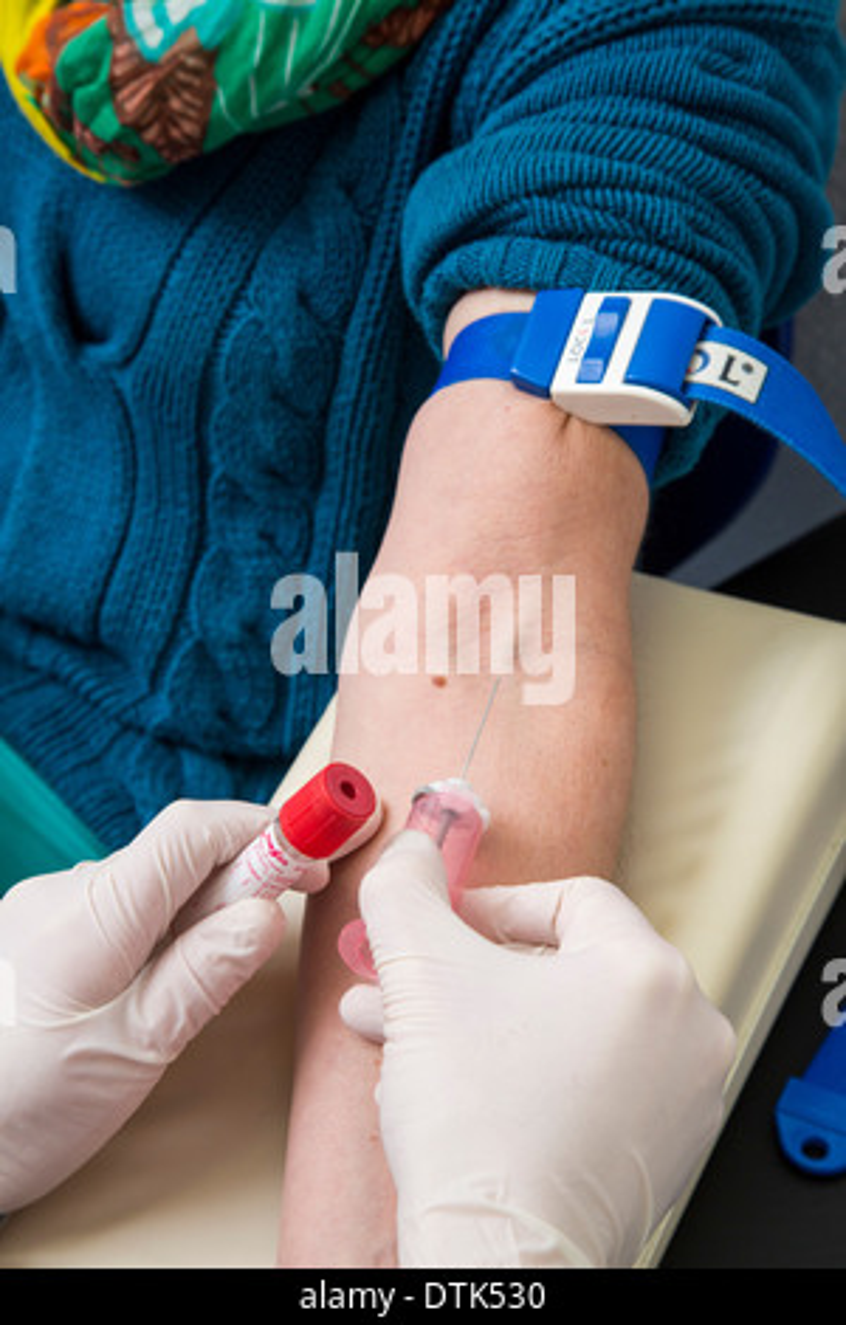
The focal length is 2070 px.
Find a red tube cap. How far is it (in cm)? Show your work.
Pixel: (328, 810)
Edges: (291, 844), (362, 776)
Apparent span = √((362 - 291)² + (844 - 776)²) = 98 px
Actual span ≈ 2.6 cm
Distance = focal length · actual span / apparent span = 2070 · 2.6 / 98 = 54.9 cm
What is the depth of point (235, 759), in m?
0.752
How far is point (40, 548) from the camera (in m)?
0.756
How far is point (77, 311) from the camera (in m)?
0.736
